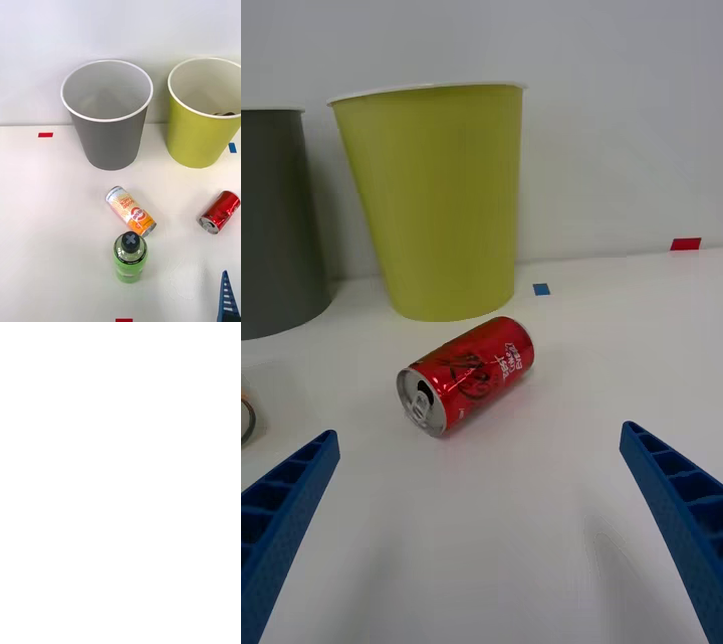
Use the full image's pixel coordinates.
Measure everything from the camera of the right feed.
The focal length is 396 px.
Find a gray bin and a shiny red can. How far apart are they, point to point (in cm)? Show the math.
Gray bin: pixel (270, 242), depth ≈ 41.3 cm
Shiny red can: pixel (467, 373), depth ≈ 27.4 cm
Gap in the image plane ≈ 24.4 cm
Depth gap = 41.3 − 27.4 = 13.9 cm
Distance = √(gap in the image plane² + depth gap²) = √(24.4² + 13.9²) = 28.1 cm
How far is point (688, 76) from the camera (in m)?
0.494
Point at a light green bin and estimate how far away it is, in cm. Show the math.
Position in the image: (436, 202)
Edge pixels: (426, 87), (426, 321)
Size in pixels = 321 − 87 = 234 px
Real size ≈ 23.1 cm
Distance from the camera = focal length × real size / size in pixels = 396 × 23.1 / 234 = 39.1 cm
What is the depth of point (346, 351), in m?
0.404
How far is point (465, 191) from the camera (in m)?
0.376
